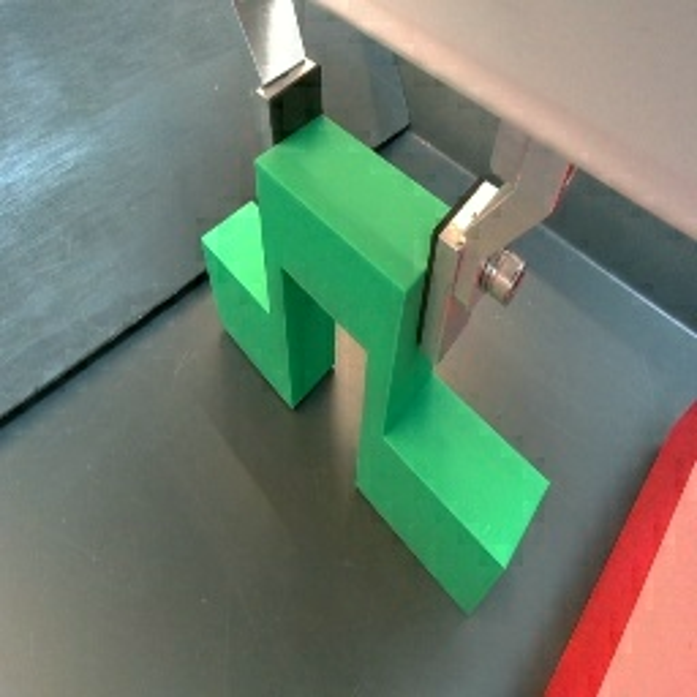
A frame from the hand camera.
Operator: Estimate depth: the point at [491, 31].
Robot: 7 centimeters
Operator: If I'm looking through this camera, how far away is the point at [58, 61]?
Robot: 21 centimeters
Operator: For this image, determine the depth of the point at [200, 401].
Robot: 21 centimeters
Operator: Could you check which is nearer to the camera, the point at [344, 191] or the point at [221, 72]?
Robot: The point at [344, 191]
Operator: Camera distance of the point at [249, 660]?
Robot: 16 centimeters
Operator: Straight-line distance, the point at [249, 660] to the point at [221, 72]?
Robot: 24 centimeters
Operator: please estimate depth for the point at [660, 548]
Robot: 12 centimeters
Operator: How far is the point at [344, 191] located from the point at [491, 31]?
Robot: 7 centimeters
